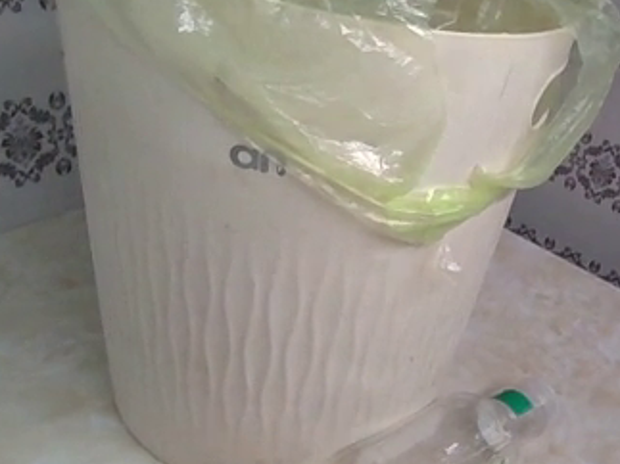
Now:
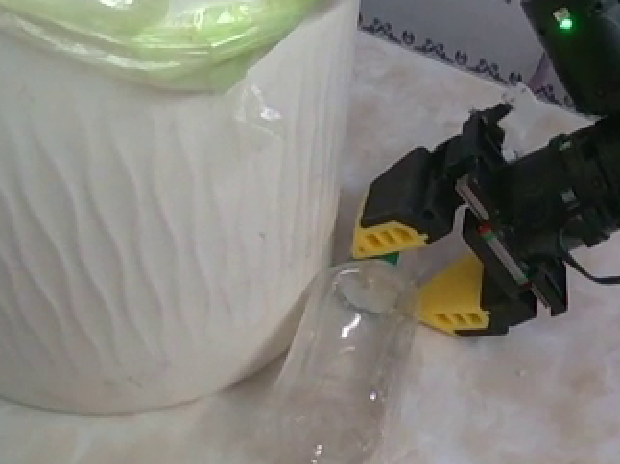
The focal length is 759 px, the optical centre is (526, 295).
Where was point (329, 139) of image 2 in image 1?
[473, 292]
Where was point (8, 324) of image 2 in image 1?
[206, 399]
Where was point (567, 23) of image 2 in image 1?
moved
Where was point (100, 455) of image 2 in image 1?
out of view
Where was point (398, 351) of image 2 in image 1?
out of view
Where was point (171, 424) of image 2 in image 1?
out of view
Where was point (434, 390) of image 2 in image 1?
out of view
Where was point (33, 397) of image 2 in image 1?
out of view
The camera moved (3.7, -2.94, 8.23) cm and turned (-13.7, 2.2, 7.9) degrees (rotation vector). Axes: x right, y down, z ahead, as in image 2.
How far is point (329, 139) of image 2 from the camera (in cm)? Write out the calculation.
Same point in image 1: (473, 292)
Lens distortion: small
With the camera's turn undone = (473, 292) rotated by (13.7, -2.2, -7.9) degrees = (429, 117)
Shift in x = 429 - 329 = 100 px
Pixels from centre = 429 - 526 = -97 px
Depth = (focal length * move right - pixels from centre * move ahead) / shift = (759 * 3.7 - (-97) * 8.23) / 100 = (2808.3 - (-798.31)) / 100 = 3606.61 / 100 = 36.1 cm
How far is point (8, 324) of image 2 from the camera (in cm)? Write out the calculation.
Same point in image 1: (206, 399)
Lens distortion: too large to triangulate
Depth by eye ≈ 32.0 cm
